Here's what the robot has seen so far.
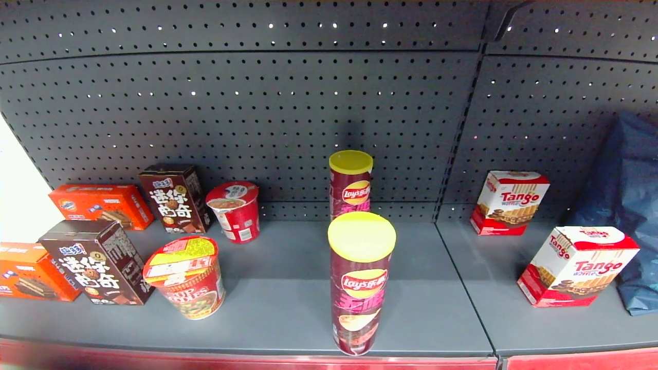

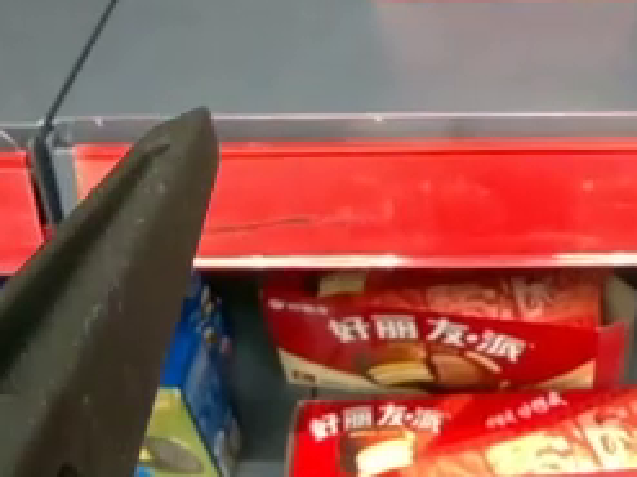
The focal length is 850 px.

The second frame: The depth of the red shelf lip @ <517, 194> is 9.9 inches.
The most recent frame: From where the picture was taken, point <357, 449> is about 20.9 inches away.
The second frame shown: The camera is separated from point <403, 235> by 10.4 inches.
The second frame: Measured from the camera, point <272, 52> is 11.8 inches away.
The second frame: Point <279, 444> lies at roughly 26.0 inches from the camera.
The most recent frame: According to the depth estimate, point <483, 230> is 10.2 inches from the camera.
